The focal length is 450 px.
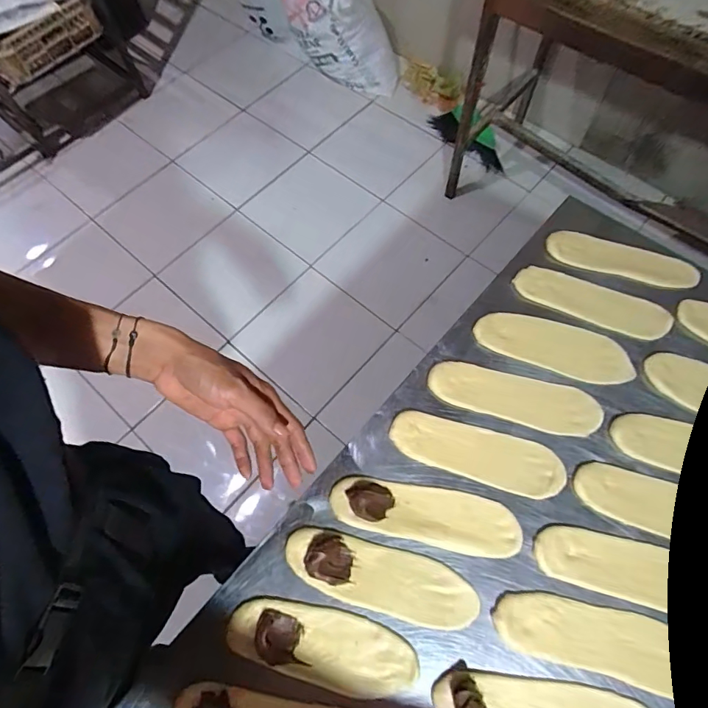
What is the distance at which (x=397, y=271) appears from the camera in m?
1.706

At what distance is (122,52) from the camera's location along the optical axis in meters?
2.063

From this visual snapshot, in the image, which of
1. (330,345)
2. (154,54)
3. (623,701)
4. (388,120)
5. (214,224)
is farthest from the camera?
(154,54)

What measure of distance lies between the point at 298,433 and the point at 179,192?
5.689 feet

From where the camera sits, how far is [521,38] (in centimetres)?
174.4

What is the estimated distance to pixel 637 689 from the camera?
44.1 centimetres

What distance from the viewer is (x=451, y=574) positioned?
0.485m

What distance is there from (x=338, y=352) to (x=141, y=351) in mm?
1266

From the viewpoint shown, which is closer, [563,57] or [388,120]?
[563,57]

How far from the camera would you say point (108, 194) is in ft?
6.352

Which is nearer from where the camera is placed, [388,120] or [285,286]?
[285,286]

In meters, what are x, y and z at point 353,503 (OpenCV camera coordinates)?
(0.000, 0.167, 0.508)

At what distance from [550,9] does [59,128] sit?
1965mm

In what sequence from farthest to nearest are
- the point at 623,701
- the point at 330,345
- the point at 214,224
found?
the point at 214,224 > the point at 330,345 > the point at 623,701

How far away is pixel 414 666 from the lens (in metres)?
0.449

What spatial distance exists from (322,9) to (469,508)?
2.109 meters

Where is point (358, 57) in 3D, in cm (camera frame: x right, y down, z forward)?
(2.1, -130.8, 200.6)

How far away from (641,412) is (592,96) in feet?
5.833

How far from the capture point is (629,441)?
546 mm

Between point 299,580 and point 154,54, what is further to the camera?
point 154,54

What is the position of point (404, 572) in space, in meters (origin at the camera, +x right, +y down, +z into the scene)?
(0.054, 0.234, 0.486)

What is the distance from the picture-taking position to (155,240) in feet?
6.225

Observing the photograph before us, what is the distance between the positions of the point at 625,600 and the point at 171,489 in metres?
0.494
